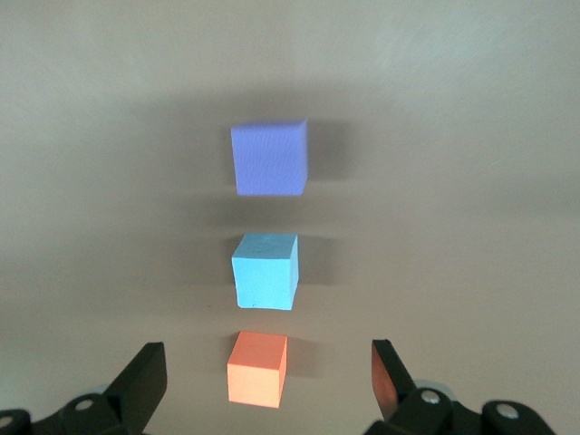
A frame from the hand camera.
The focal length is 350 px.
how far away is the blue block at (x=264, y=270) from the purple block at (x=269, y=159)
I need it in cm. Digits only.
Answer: 11.1
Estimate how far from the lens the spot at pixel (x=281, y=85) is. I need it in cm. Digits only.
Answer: 33.4
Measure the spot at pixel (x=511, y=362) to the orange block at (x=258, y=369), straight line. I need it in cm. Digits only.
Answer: 30.4
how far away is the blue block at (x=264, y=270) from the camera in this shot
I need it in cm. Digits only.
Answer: 34.5
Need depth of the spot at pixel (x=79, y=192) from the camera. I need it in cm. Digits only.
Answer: 41.2
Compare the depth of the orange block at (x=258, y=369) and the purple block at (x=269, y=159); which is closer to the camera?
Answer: purple block
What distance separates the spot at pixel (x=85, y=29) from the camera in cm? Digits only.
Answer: 33.9
